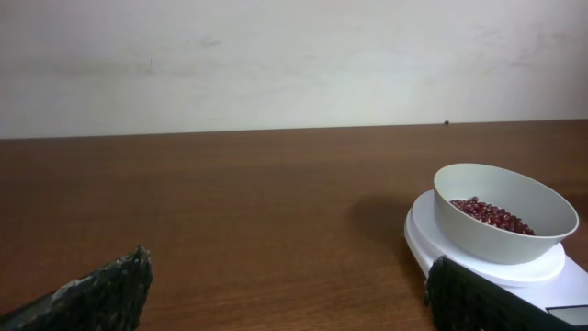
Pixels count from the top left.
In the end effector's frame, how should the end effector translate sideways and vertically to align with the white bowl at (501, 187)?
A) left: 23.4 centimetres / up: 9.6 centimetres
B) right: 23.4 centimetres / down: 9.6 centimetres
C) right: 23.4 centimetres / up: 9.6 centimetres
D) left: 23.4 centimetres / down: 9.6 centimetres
B
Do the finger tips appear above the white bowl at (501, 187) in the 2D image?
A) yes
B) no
B
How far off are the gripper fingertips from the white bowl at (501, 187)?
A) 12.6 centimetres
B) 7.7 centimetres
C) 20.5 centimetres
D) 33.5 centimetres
D
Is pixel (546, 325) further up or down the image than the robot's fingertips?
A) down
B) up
A
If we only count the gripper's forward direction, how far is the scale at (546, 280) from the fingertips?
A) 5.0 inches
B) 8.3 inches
A
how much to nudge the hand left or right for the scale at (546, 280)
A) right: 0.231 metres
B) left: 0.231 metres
A
